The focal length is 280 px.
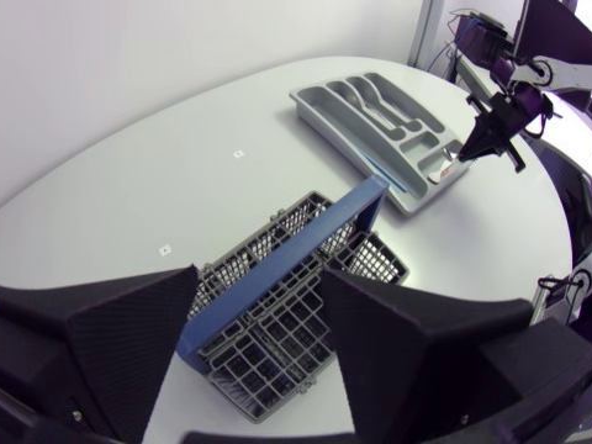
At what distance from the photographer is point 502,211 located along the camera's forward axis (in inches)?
19.47

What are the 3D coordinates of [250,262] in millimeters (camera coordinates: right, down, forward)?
(-46, 41, 282)

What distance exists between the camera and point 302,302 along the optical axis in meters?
0.254

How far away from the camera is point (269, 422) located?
0.285m

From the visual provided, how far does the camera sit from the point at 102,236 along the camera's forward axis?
1.315ft

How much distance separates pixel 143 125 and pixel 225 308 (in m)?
0.583

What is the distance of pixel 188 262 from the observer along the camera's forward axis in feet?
1.296

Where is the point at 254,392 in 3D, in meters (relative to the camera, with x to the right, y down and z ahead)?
(-0.033, 0.155, 0.217)

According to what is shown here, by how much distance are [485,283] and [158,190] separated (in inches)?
24.02

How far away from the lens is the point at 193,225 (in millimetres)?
430

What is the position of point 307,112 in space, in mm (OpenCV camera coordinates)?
(26, -220, 535)

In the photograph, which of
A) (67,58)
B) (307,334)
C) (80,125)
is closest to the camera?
(307,334)

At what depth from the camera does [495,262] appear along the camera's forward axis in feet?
1.401

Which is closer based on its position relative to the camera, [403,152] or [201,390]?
[201,390]

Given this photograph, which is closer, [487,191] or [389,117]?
[487,191]

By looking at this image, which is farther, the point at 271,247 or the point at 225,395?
the point at 271,247

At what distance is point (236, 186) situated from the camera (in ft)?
1.571

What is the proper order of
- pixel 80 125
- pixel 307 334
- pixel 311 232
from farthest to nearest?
pixel 80 125
pixel 307 334
pixel 311 232

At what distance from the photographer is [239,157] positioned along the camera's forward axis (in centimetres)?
51.8

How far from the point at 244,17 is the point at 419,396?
2.524 feet

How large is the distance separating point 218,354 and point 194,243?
9.02 inches

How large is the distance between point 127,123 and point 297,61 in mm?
553

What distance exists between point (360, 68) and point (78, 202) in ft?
2.804
